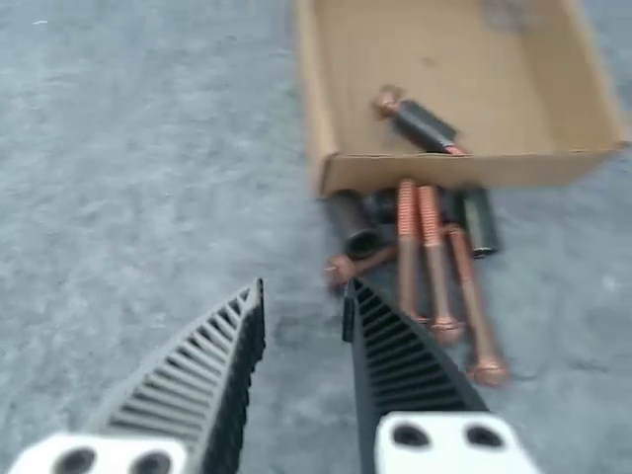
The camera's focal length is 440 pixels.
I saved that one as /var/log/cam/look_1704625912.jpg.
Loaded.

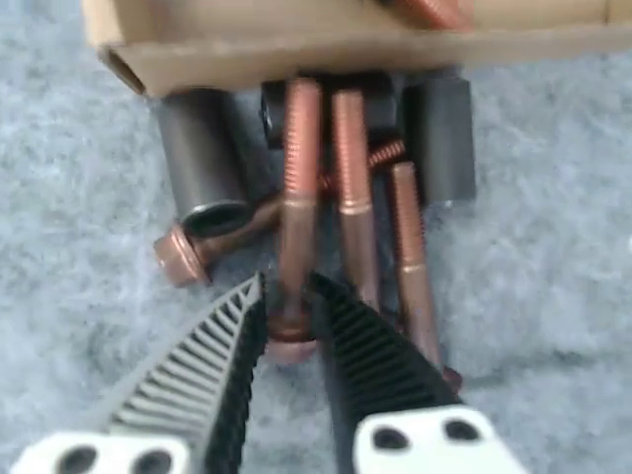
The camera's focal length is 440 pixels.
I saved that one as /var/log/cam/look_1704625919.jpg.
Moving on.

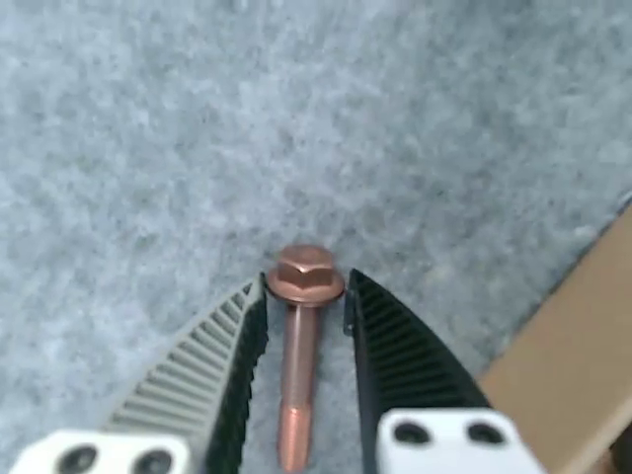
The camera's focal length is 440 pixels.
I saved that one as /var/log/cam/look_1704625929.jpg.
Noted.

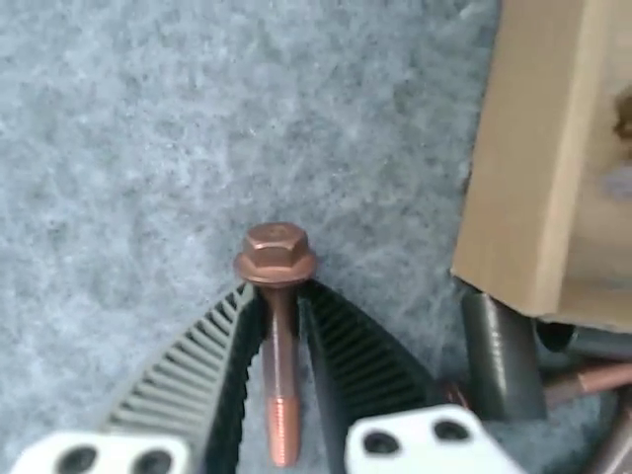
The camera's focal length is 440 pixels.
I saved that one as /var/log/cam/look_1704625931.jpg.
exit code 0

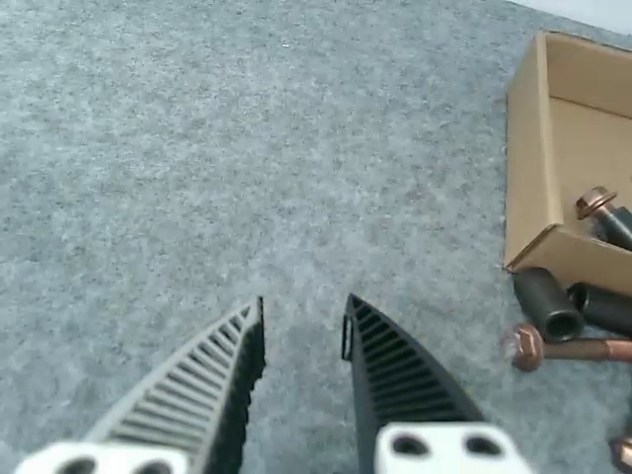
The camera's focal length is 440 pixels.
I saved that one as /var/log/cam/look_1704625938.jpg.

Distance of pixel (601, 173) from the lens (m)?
0.274 m
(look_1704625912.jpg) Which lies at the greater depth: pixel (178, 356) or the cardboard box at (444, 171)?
the cardboard box at (444, 171)
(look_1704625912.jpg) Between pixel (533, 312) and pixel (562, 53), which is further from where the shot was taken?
pixel (562, 53)
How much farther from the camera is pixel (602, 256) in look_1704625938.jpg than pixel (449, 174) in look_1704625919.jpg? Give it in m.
0.063 m
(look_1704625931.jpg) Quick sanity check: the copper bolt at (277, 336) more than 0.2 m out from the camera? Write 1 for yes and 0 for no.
0
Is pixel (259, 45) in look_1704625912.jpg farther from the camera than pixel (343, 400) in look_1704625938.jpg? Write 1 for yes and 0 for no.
1
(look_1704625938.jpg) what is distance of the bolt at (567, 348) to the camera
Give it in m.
0.193 m
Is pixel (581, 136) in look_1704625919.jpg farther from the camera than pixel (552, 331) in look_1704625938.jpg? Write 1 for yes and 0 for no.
0
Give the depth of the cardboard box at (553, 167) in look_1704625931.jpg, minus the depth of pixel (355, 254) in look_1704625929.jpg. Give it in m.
-0.029 m
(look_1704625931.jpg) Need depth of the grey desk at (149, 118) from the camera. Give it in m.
0.113 m
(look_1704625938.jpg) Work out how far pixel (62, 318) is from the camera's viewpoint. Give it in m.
0.183 m
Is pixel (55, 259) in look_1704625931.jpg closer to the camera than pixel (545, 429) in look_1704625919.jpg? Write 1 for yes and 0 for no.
1
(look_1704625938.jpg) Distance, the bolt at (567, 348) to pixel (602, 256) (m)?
0.044 m
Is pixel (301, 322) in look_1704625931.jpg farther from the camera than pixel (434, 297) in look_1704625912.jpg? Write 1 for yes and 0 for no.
0
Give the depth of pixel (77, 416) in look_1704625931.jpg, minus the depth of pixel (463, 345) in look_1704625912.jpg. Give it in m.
-0.067 m
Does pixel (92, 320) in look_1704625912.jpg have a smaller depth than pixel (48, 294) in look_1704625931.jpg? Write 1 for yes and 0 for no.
0
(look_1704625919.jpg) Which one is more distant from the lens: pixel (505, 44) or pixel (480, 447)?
pixel (505, 44)
